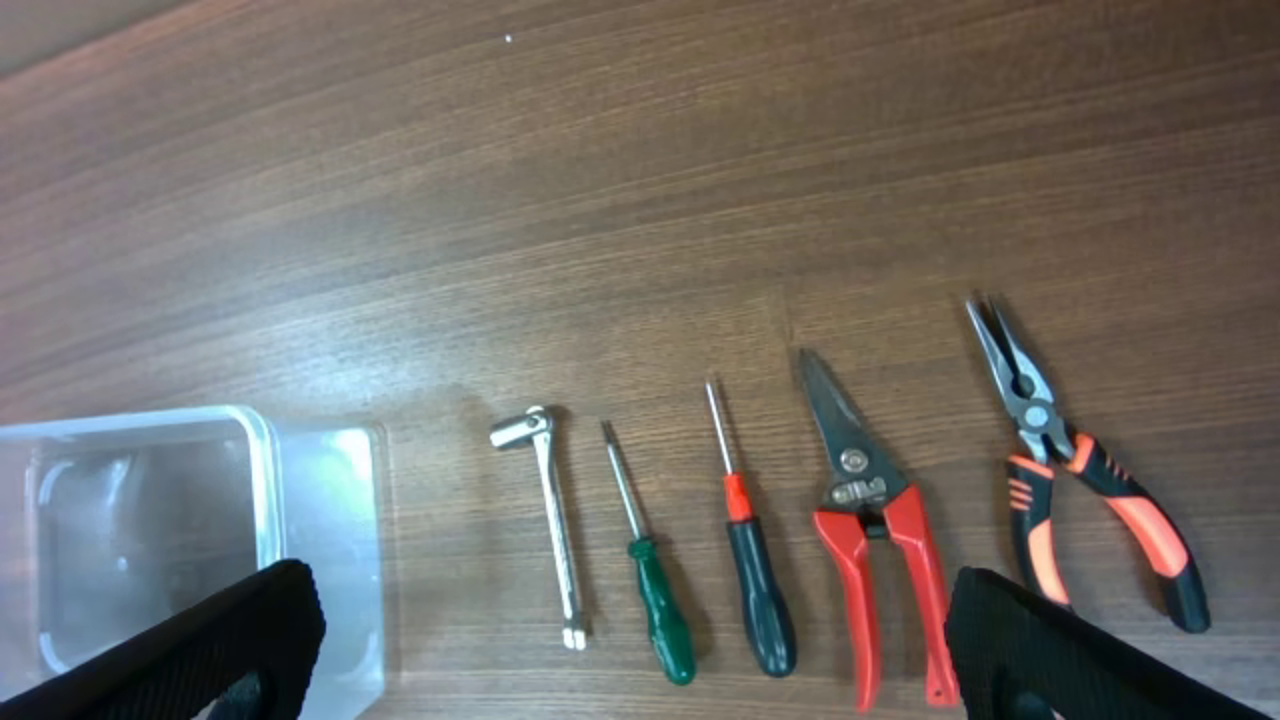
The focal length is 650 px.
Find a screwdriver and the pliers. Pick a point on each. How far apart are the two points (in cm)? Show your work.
Screwdriver: at (771, 633), depth ≈ 30.8 cm
Pliers: at (873, 509), depth ≈ 30.7 cm
Gap in the image plane ≈ 7.6 cm
Depth gap = 30.8 - 30.7 = 0.1 cm
Total distance = √(gap in the image plane² + depth gap²) = √(7.6² + 0.1²) = 7.6 cm
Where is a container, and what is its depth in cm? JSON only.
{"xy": [157, 501], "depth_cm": 43.2}
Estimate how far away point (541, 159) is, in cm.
37.6
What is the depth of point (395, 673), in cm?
37.7
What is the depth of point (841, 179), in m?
0.332
